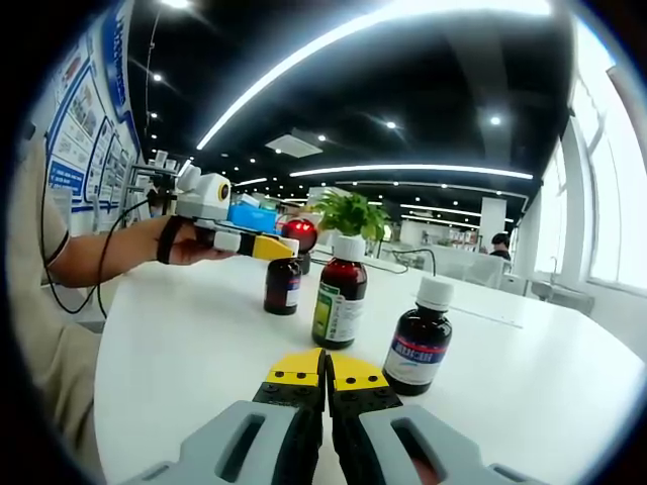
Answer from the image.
Please tell me the depth of the table at pixel <191, 354> as seen from the camera. Use inches.
About 5.4 inches.
Please tell me the depth of the spot at <334, 114> as seen from the camera. Use inches.
About 114.9 inches.
Please tell me the depth of the blue label at pixel <416, 354> as seen from the camera. Use inches.
About 5.3 inches.
Please tell me the depth of the spot at <344, 300> as seen from the camera. Use inches.
About 7.7 inches.
Please tell me the depth of the green label at pixel <325, 311> as seen from the camera. Use inches.
About 7.9 inches.
Please tell me the depth of the green plant at pixel <348, 213> as seen from the camera. Use inches.
About 36.3 inches.
In this picture, how far from the camera is the spot at <390, 123> (inches)?
About 112.7 inches.
